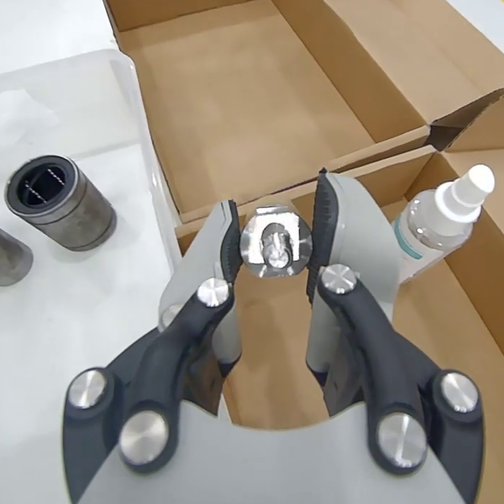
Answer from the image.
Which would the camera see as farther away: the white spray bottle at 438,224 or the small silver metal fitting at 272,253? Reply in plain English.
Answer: That would be the white spray bottle.
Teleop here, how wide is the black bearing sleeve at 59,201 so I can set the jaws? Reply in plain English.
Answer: The black bearing sleeve at 59,201: about 5.2 cm.
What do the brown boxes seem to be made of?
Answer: Cardboard
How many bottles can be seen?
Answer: Just one
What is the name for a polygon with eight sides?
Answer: An octagon
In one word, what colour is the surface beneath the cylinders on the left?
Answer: White
